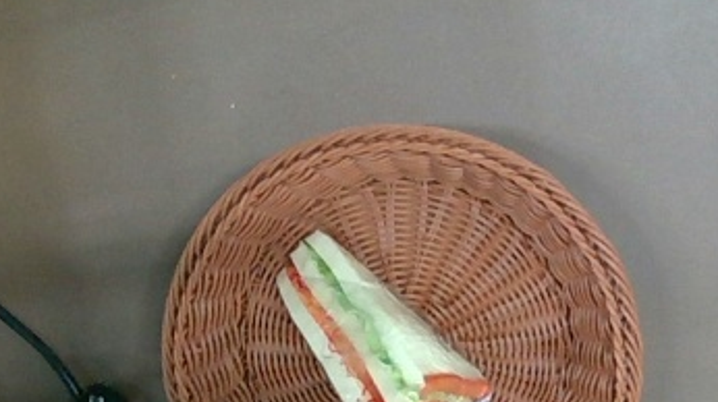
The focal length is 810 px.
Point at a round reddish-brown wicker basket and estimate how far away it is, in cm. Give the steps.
Location: (463, 226)
Edge pixels: (164, 353), (642, 353)
Size in pixels = 642 − 164 = 478 px
True size ≈ 28.9 cm
Distance = focal length × true size ÷ size in pixels = 810 × 28.9 ÷ 478 = 49.0 cm
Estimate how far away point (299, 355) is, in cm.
53.3
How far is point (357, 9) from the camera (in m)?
0.50
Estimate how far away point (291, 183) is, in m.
0.48
